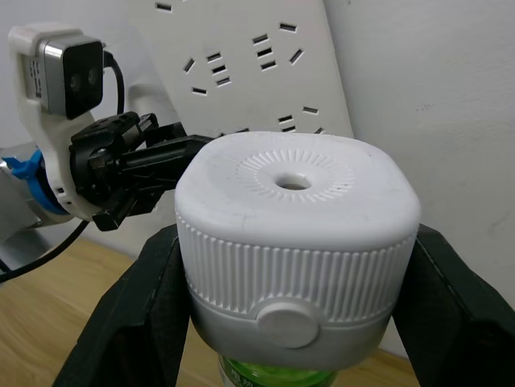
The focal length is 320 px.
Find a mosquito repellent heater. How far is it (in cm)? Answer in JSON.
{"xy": [298, 247], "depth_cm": 6.0}
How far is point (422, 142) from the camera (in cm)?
18.9
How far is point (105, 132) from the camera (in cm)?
17.8
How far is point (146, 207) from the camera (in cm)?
19.7
